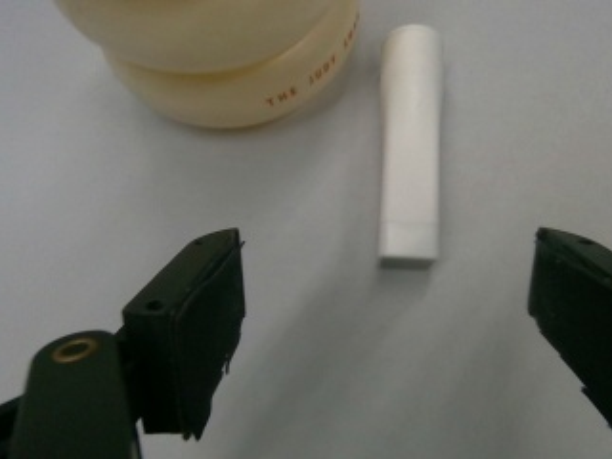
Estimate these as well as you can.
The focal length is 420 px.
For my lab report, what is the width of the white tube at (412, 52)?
1.9 cm
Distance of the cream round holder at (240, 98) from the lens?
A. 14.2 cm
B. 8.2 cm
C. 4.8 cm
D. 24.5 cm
A.
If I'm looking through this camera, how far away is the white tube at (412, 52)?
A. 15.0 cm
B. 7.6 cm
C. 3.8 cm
A.
